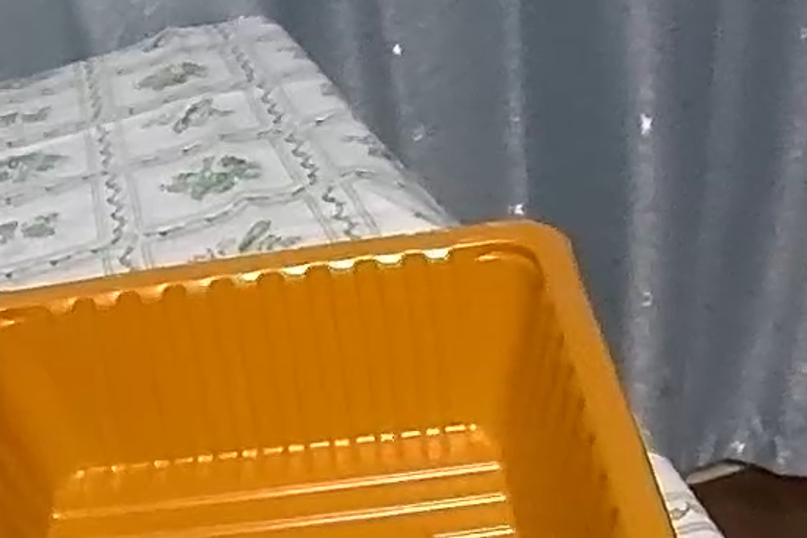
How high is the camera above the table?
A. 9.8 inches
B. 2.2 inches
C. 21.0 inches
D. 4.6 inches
A. 9.8 inches
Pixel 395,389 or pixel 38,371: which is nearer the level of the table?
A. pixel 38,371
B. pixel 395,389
B. pixel 395,389
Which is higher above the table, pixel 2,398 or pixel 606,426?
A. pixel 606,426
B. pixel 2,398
A. pixel 606,426
